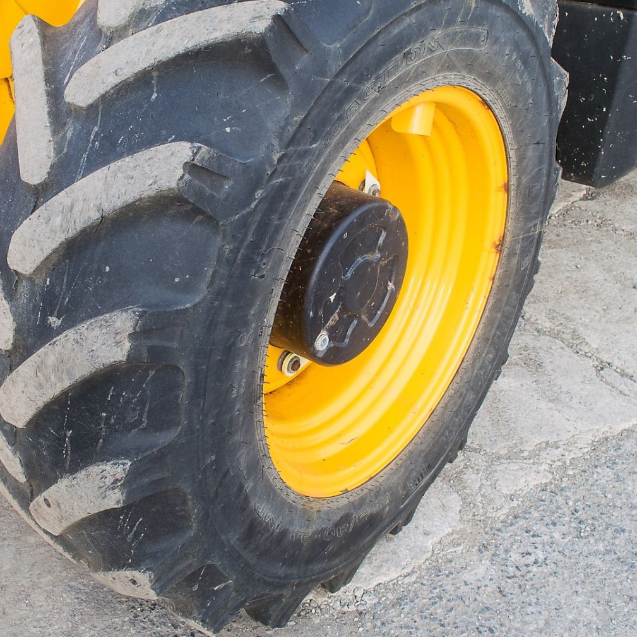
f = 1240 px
The real-world length of the yellow wheel rim seen at (427, 308) comes to approximately 0.71 meters.
From one end to the other, the black hub cover is roughly 0.26 meters.
